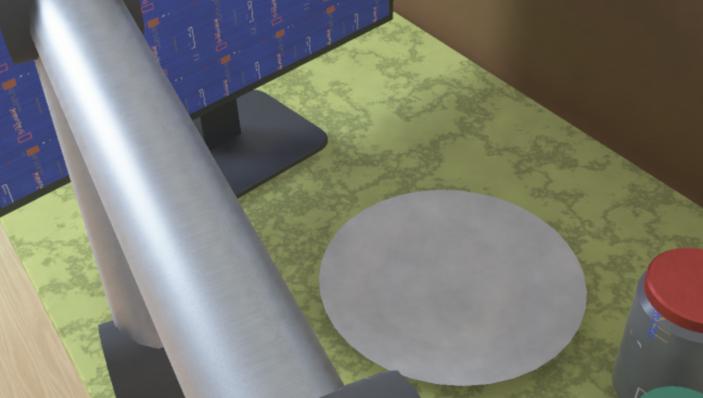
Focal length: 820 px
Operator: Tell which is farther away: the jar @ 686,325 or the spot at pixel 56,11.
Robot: jar @ 686,325
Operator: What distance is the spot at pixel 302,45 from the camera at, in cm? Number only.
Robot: 102.8
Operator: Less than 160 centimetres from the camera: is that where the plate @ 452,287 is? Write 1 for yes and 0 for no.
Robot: 1
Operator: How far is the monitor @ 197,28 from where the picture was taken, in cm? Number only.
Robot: 90.2
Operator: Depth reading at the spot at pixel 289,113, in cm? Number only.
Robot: 107.7
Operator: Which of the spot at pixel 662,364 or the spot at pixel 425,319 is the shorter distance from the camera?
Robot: spot at pixel 662,364
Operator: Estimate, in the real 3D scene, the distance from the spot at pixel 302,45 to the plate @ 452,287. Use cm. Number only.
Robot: 37.7
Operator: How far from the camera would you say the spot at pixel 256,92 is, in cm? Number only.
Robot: 111.5
